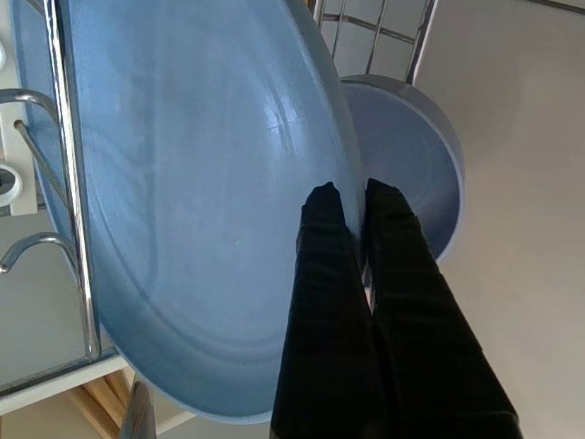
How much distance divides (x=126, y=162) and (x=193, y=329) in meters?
0.077

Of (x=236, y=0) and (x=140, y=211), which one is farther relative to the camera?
(x=140, y=211)

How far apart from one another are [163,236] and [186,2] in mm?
94

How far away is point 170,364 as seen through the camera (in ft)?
0.667

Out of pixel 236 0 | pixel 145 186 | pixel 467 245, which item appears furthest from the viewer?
pixel 467 245

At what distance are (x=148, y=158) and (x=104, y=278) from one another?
6.9cm

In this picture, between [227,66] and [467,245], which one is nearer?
[227,66]

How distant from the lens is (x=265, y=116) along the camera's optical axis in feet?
0.483

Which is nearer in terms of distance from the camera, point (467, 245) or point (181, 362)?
point (181, 362)

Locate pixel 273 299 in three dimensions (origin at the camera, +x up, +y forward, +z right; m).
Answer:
(-0.029, 0.169, -0.007)

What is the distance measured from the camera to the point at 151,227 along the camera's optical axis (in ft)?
0.661

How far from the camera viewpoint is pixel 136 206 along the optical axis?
20.3 cm

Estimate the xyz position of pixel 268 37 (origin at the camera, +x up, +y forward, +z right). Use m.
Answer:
(0.052, 0.133, -0.007)

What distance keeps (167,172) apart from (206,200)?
2.2cm

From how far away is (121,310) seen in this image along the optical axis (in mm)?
218

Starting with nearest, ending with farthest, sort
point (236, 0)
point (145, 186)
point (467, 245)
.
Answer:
point (236, 0) → point (145, 186) → point (467, 245)

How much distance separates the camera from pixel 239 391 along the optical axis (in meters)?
0.181

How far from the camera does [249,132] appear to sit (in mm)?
155

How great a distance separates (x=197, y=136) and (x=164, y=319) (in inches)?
3.43

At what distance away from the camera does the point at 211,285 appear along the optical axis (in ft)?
0.616

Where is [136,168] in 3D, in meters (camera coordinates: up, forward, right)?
(0.021, 0.196, -0.065)

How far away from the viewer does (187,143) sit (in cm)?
17.6

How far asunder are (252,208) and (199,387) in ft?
0.271
